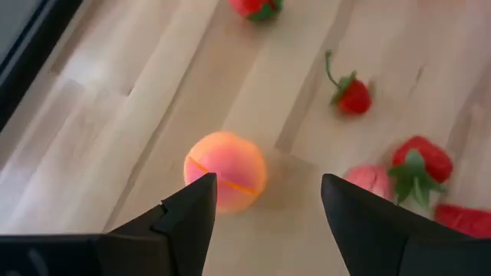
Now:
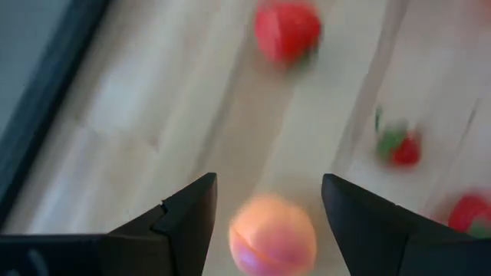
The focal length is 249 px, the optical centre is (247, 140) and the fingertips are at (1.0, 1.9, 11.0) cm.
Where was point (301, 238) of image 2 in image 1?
[251, 165]
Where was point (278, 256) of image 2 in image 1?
[229, 177]
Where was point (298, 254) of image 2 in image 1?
[247, 179]
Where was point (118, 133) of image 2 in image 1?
[92, 84]
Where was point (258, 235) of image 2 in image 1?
[210, 159]
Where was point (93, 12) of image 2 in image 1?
out of view
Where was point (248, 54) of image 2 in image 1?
[222, 9]
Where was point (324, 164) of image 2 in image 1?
[282, 113]
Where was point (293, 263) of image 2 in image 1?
[243, 185]
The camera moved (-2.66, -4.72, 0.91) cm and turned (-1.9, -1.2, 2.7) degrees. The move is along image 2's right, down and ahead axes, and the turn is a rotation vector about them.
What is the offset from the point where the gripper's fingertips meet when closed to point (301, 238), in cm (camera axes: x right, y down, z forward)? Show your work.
Match in image 1: (251, 165)
Lens distortion: small
Without the rotation = (251, 165) rotated by (1.9, 1.2, -2.7) degrees = (257, 156)
Parallax in y = 156 − 238 = -82 px
Pixels from centre = 156 − 140 = 16 px
Depth = (focal length × move down − pixels from centre × move ahead) ÷ parallax = (249 × (-4.72) − 16 × 0.91) ÷ (-82) = (-1175.28 − 14.56) ÷ (-82) = -1189.84 ÷ (-82) = 14.5 cm
Right of the camera = (x − centre x) × depth ÷ focal length = (301 − 247) × 14.5 ÷ 249 = 3.1 cm
Down from the camera = (y − centre y) × depth ÷ focal length = (238 − 140) × 14.5 ÷ 249 = 5.7 cm
Offset = (right, down, depth) − fingertips = (3.1, 5.7, 14.5) − (1.0, 1.9, 11.0) = (2.1, 3.8, 3.5) cm
Between the fingers? no
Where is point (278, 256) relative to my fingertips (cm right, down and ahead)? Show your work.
Match in image 1: (229, 177)
Lens distortion: small
Without the rotation = (229, 177) rotated by (1.9, 1.2, -2.7) degrees = (236, 169)
Parallax in y = 169 − 256 = -87 px
Pixels from centre = 169 − 140 = 29 px
Depth = (focal length × move down − pixels from centre × move ahead) ÷ parallax = (249 × (-4.72) − 29 × 0.91) ÷ (-87) = (-1175.28 − 26.39) ÷ (-87) = -1201.67 ÷ (-87) = 13.8 cm
Right of the camera = (x − centre x) × depth ÷ focal length = (278 − 247) × 13.8 ÷ 249 = 1.7 cm
Down from the camera = (y − centre y) × depth ÷ focal length = (256 − 140) × 13.8 ÷ 249 = 6.4 cm
Offset = (right, down, depth) − fingertips = (1.7, 6.4, 13.8) − (1.0, 1.9, 11.0) = (0.7, 4.5, 2.8) cm
Between the fingers? no
